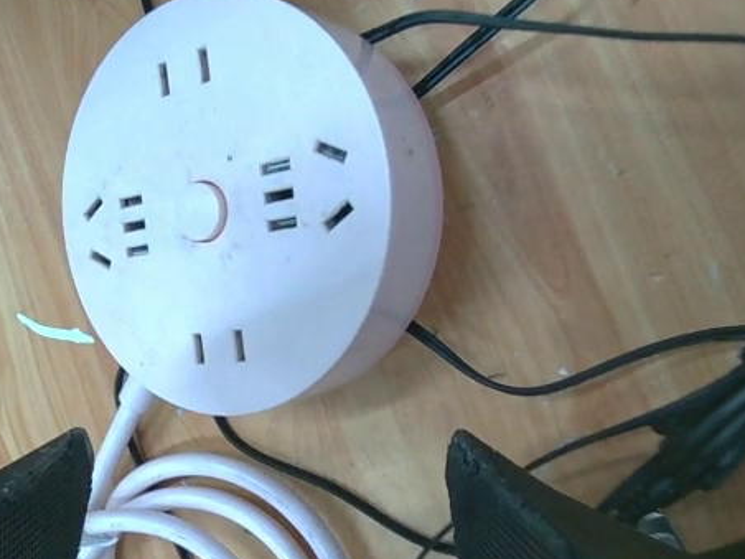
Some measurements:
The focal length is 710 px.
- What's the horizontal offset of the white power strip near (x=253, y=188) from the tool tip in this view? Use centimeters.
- 0.4 cm left.
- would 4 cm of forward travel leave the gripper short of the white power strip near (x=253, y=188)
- Yes.
